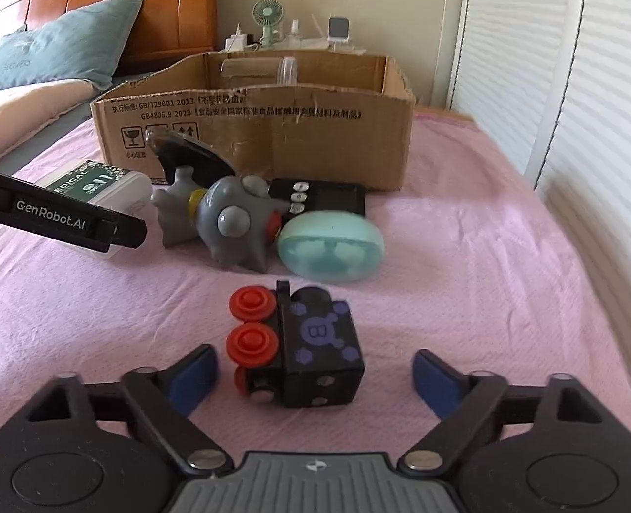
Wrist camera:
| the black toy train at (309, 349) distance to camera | 13.1 cm |
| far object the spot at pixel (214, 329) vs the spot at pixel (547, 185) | the spot at pixel (547, 185) |
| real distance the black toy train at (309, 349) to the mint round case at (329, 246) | 7.5 cm |
